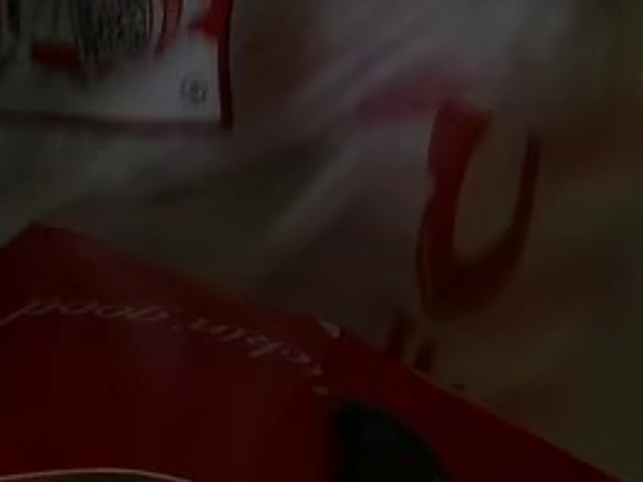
The camera's distance to point (106, 417) comes out to 7.8 cm.
The distance between the lens and point (40, 407) is 7.7 cm.
From where the picture was taken, point (1, 412) is about 7.6 cm away.
Point (86, 468) has a depth from the camera of 7.2 cm.
The direct distance between point (1, 412) and point (40, 407) works out to 0.3 cm.
The segment joining point (86, 468) and point (106, 417) has a length of 0.6 cm.
